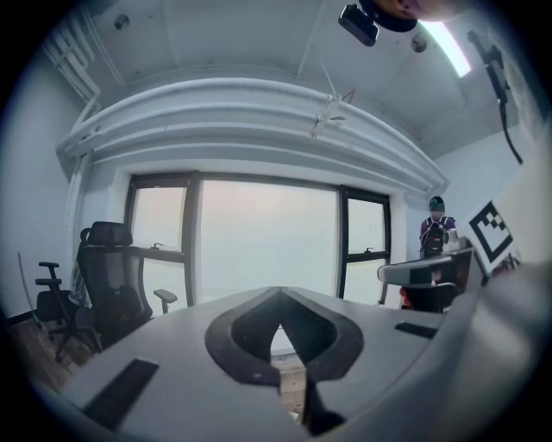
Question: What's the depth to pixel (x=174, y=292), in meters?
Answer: Somewhere near 1.139 meters.

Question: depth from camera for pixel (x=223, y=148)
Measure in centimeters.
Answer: Its depth is about 105.2 centimeters.

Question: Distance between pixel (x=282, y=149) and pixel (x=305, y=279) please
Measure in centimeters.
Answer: My estimate is 141.6 centimeters.

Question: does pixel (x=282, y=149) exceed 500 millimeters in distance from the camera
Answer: Yes

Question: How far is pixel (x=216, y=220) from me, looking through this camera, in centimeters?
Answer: Around 132.5 centimeters.

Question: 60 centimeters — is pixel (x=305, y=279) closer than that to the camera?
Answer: No

